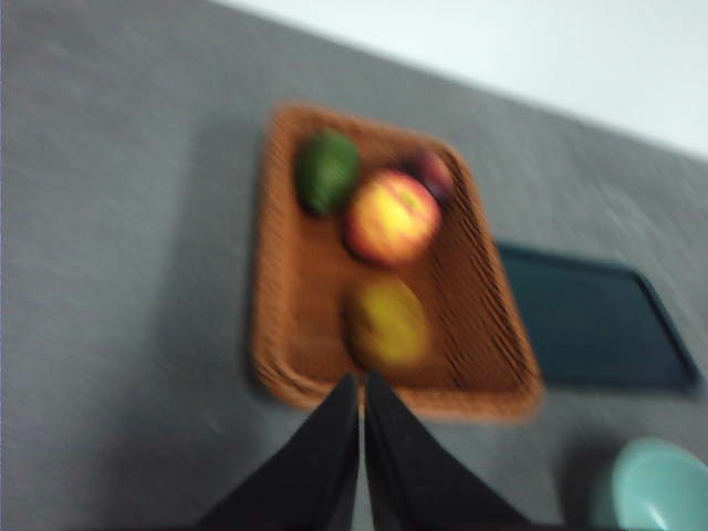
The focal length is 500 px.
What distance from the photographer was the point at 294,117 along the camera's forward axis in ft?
1.430

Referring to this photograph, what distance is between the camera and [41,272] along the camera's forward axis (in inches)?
12.81

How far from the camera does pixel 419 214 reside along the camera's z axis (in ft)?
1.275

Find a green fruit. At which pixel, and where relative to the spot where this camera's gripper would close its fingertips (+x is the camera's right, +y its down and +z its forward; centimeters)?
(326, 170), offset (-3.0, -10.7, 28.4)

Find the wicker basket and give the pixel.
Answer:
(289,321)

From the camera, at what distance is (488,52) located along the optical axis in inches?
29.15

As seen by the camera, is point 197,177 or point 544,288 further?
point 544,288

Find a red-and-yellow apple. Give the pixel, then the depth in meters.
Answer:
[389, 216], 0.381 meters

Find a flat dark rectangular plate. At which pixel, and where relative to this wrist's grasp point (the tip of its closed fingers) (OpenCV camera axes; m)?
(592,325), offset (0.225, 0.029, 0.374)

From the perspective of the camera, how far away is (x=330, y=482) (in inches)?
3.16

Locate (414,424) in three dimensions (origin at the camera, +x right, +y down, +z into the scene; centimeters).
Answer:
(1.0, 3.0, 9.4)

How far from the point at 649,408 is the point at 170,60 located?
0.575 m

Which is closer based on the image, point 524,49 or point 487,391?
point 487,391

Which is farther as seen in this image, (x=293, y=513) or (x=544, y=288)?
(x=544, y=288)

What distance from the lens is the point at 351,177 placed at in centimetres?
42.1

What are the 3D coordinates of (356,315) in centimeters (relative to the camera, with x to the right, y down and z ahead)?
(-0.4, 3.5, 34.8)

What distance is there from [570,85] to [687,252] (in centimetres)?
31.3

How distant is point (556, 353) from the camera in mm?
454

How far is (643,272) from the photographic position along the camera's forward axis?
60.1cm

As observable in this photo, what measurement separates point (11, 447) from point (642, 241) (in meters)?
0.678

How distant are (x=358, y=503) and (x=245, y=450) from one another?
7.7 cm

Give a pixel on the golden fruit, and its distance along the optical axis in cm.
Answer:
[387, 321], 33.8 cm
